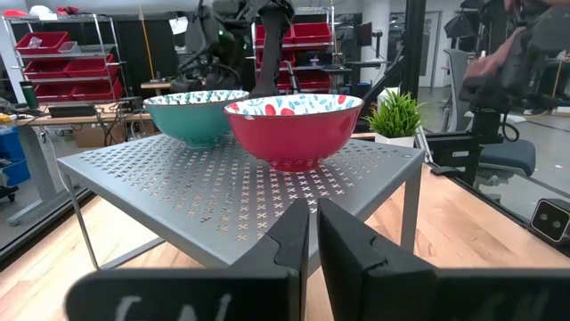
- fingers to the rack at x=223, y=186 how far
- approx. 12.9 cm
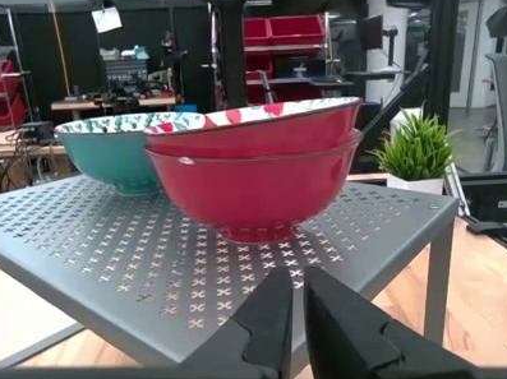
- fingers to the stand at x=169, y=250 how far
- approx. 12.8 cm
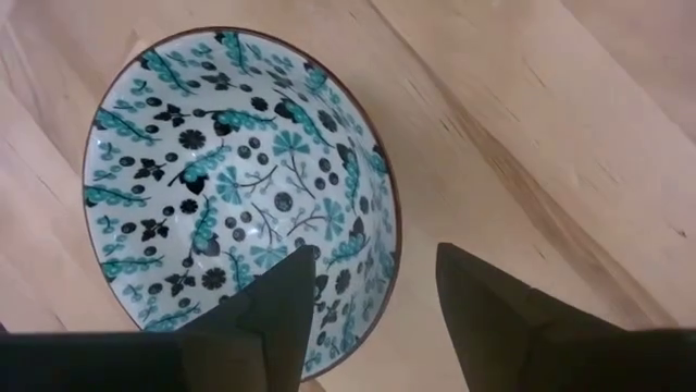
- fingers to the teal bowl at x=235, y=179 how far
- approx. 8.2 cm
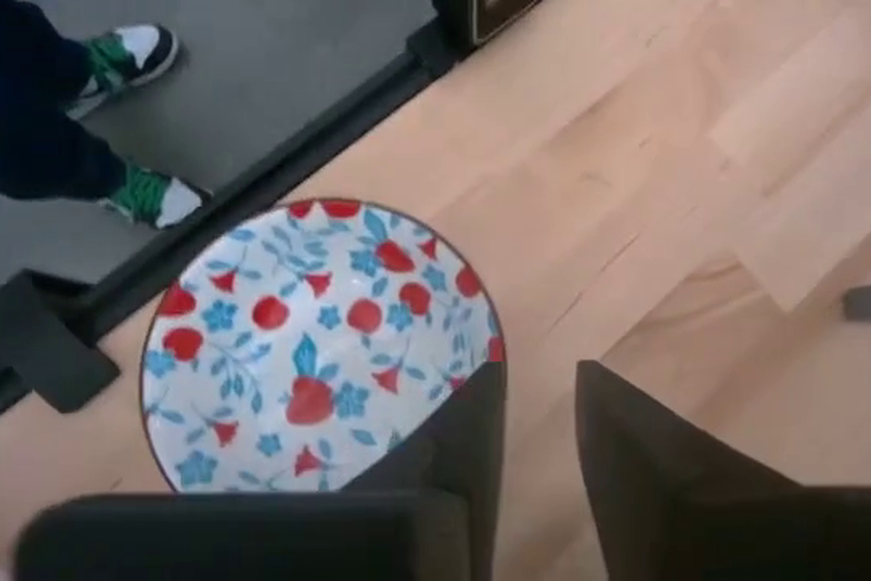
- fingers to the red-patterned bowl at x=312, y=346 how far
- approx. 13.1 cm
